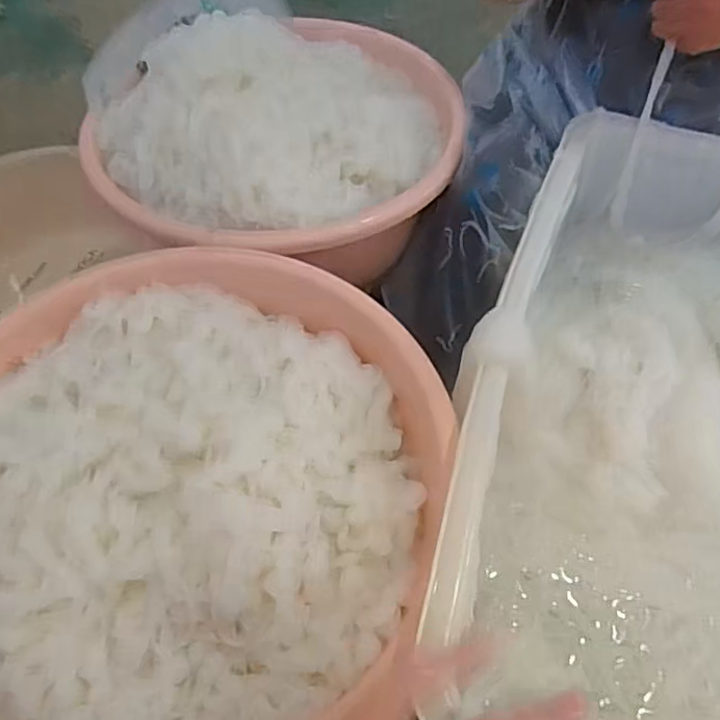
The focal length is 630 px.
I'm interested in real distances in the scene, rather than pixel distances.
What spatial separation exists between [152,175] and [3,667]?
0.49 meters

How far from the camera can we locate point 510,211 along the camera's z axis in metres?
0.71

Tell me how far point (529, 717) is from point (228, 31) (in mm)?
814

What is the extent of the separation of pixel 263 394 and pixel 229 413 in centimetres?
3.9

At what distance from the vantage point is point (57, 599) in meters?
0.43

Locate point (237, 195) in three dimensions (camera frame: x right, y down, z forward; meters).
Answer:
(-0.123, -0.167, 0.644)

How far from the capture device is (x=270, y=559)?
1.443 ft

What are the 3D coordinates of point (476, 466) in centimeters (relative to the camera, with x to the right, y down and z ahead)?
(8.8, 8.1, 47.6)

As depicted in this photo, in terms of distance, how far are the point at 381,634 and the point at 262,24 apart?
2.427 feet

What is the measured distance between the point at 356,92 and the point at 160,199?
0.874ft

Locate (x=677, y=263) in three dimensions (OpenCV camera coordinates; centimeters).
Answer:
(38.2, -11.5, 75.0)

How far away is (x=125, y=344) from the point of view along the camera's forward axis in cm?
58.6

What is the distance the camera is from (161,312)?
23.91 inches

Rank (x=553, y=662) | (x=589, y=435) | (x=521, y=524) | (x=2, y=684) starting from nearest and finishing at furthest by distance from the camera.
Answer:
(x=2, y=684) < (x=553, y=662) < (x=521, y=524) < (x=589, y=435)

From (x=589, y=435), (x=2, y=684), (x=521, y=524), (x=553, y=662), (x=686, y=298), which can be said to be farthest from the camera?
(x=686, y=298)

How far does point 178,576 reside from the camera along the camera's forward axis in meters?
0.43

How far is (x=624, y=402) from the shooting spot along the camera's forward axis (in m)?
0.61

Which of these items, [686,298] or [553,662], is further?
[686,298]

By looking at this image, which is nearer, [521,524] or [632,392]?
[521,524]

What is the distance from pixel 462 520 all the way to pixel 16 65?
169.4 centimetres

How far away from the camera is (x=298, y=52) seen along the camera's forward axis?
0.80 m

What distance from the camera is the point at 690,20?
23.19 inches

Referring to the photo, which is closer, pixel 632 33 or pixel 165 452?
pixel 165 452
